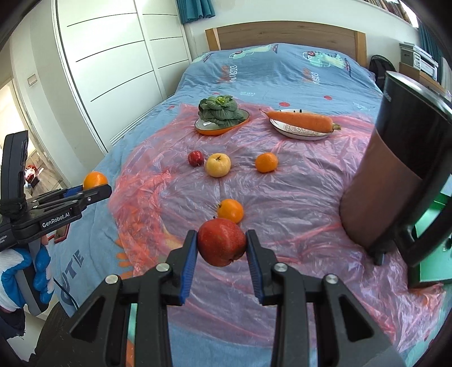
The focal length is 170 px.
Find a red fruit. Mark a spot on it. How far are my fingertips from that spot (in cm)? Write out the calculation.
Where the fingertips would meet: pixel (222, 237), depth ≈ 12.9 cm
Red fruit: pixel (222, 241), depth ≈ 10.5 cm
Forward = object depth - fingertip depth = 10.5 - 12.9 = -2.4 cm
Right of the fingertips ≈ 0.0 cm
Down from the fingertips ≈ -0.4 cm
Distance = √(forward² + right² + down²) = √((-2.4)² + 0.0² + (-0.4)²) = 2.4 cm
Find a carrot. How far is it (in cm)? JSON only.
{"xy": [310, 121], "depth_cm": 38.8}
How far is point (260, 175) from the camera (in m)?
0.334
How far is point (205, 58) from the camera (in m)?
1.093
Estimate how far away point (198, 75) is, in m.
1.027
